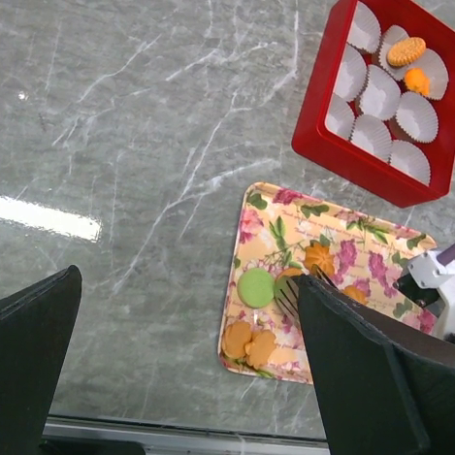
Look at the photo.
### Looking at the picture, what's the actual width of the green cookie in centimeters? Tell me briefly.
Maybe 4.2 centimetres.

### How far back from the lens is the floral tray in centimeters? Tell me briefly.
Looks like 45.5 centimetres.

